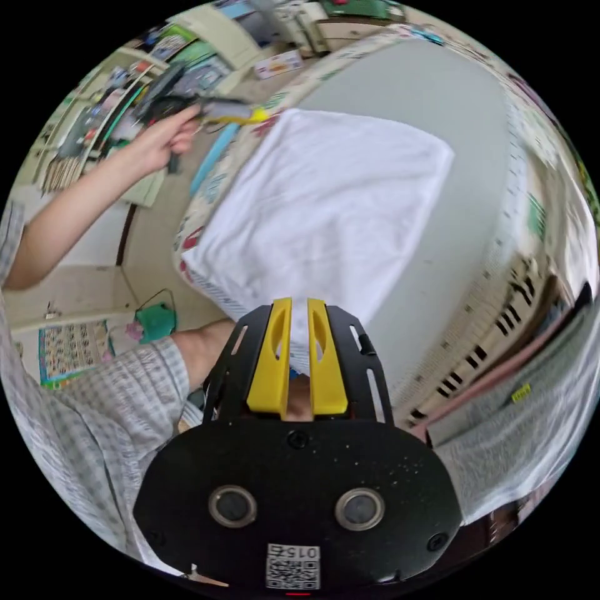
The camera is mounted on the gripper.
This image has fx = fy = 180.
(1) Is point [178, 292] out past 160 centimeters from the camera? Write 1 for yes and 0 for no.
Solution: 0
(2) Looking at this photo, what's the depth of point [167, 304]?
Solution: 113.9 centimeters
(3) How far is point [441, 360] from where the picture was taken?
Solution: 21.5 centimeters
